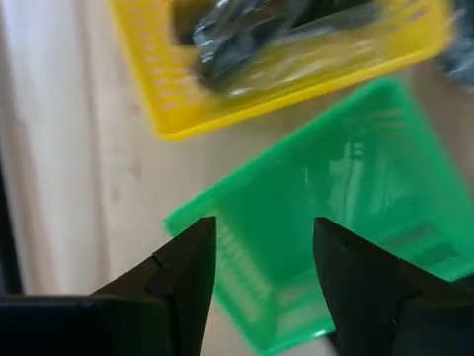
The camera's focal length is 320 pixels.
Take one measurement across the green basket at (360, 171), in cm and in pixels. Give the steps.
Real size ≈ 14.8 cm
Opposite edges: (221, 302), (450, 161)
Size in pixels = √((450 - 221)² + (302 - 161)²) = 269 px
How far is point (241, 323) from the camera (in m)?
0.200
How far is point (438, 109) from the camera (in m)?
0.199
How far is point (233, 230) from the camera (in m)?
0.241
